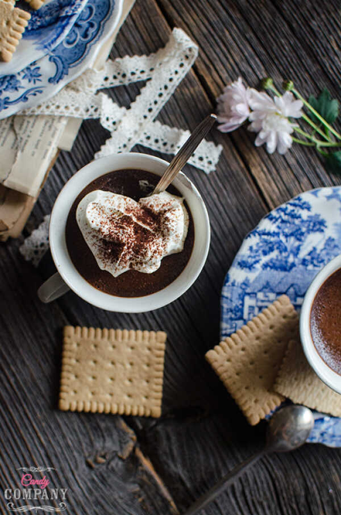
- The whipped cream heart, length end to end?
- Approx. 2.3 inches.
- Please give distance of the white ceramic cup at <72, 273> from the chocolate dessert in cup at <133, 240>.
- Approx. 1.6 inches.
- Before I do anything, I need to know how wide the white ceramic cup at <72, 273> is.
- Approx. 3.5 inches.
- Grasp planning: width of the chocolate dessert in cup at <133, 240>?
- Approx. 3.5 inches.
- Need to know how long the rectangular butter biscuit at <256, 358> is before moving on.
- Approx. 3.0 inches.
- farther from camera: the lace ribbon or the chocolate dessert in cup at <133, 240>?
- The lace ribbon.
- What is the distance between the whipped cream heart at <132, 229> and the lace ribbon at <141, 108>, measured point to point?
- Approx. 4.2 inches.
